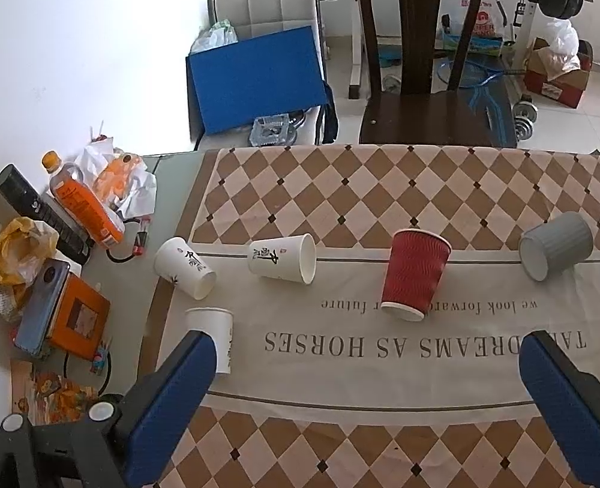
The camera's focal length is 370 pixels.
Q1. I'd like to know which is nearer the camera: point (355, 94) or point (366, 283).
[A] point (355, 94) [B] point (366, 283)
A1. B

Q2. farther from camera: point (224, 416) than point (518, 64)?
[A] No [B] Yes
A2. A

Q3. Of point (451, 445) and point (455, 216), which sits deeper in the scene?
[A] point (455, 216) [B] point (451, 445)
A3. A

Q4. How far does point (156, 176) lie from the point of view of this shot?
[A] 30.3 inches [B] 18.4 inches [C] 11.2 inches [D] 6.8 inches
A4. A

